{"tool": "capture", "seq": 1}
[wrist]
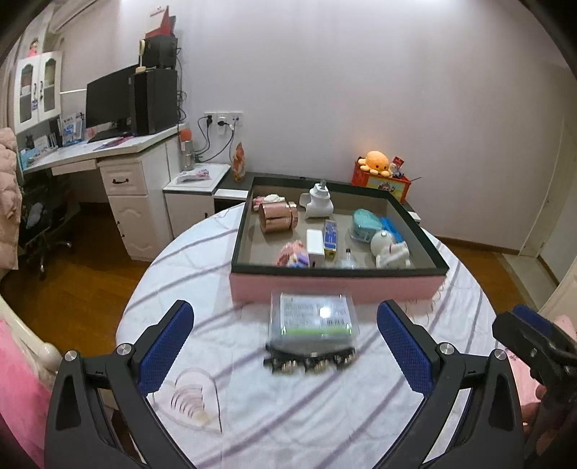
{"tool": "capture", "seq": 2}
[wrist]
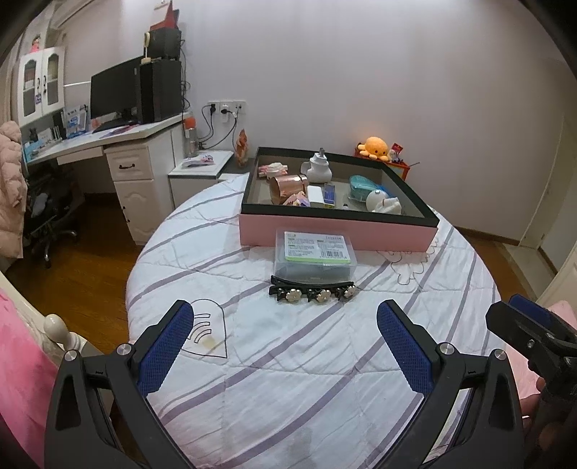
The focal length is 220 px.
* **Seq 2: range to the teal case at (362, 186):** 36.6 centimeters
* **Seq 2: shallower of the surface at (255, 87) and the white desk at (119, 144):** the white desk at (119, 144)
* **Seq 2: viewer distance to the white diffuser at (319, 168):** 41.2 centimeters
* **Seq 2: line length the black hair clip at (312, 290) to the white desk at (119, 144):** 116.9 centimeters
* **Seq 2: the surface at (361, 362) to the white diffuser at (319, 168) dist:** 34.6 centimeters
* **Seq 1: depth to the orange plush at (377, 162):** 112.9 centimeters
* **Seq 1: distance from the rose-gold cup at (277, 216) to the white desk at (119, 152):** 94.9 centimeters
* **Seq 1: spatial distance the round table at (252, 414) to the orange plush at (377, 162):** 127.0 centimeters
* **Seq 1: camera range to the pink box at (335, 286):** 23.5 centimeters
